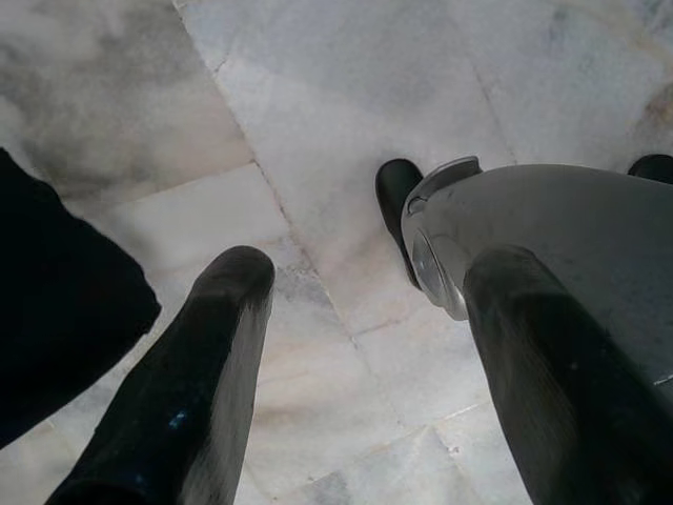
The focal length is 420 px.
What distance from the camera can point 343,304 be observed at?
623 millimetres

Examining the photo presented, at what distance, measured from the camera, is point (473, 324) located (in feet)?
0.323

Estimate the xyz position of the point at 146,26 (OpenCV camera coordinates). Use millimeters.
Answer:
(-248, -298, 549)

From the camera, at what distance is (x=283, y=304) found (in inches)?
24.67

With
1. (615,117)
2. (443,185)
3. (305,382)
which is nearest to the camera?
(443,185)

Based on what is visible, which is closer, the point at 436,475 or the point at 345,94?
the point at 345,94

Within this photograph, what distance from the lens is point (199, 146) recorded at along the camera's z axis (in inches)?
22.77

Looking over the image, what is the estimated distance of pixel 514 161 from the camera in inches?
22.26

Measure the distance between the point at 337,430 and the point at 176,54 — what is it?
1.952ft

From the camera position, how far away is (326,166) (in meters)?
0.577

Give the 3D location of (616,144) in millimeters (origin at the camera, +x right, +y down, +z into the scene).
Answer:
(372, -147, 559)

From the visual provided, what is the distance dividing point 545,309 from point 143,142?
0.614 m

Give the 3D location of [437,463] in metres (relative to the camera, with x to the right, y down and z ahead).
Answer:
(0.163, 0.335, 0.679)

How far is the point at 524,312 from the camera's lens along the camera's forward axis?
7.5 centimetres

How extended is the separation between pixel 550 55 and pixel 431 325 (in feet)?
1.288

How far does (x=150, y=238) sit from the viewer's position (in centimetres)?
61.1

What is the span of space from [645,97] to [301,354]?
0.584 m

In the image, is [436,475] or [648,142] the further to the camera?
[436,475]

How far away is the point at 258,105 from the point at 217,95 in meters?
0.056

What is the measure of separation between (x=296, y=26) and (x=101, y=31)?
0.846 ft

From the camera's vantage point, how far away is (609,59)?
1.759 ft

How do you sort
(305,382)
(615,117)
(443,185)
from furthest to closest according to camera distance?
(305,382) → (615,117) → (443,185)
